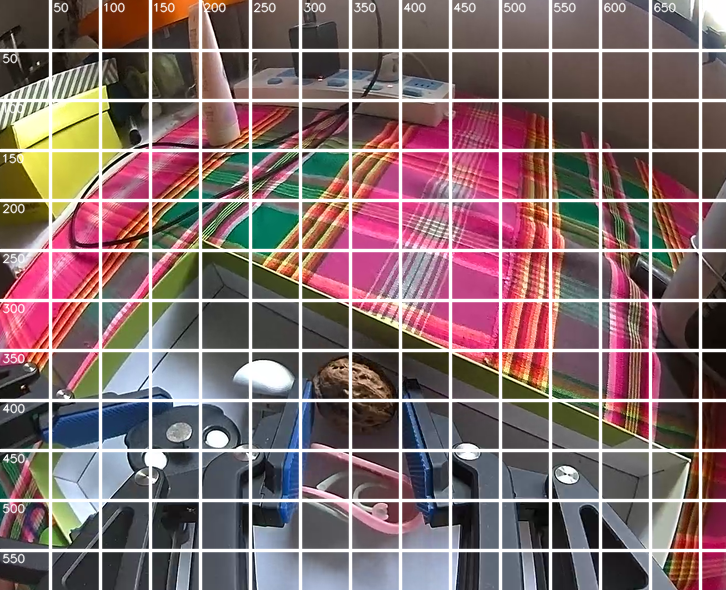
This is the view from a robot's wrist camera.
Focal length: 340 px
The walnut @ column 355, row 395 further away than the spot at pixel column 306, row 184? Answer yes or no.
No
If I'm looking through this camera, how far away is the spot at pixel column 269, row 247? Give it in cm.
18.9
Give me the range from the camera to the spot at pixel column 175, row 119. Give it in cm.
35.7
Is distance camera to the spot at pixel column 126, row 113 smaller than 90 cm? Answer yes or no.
Yes
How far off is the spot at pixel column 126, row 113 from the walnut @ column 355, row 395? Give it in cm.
52.6
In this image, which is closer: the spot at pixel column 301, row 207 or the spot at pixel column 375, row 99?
spot at pixel column 301, row 207
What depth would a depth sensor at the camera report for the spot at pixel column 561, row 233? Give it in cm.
19.3
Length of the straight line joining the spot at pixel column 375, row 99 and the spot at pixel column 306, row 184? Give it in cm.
13.3
